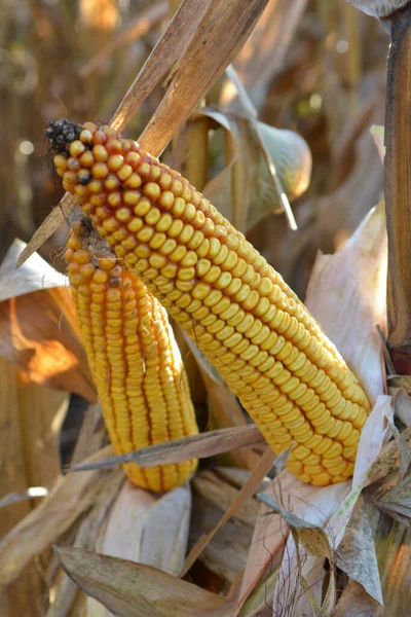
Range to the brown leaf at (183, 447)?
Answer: Somewhere near 44.6 cm.
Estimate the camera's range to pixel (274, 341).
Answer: Roughly 39.2 cm from the viewpoint.
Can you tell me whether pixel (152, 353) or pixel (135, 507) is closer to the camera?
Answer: Pixel (152, 353) is nearer the lens.
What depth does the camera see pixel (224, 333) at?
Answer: Depth: 38.1 cm.
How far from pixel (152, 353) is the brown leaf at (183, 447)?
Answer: 5.4 cm
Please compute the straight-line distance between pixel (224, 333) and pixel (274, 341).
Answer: About 2.3 cm apart.
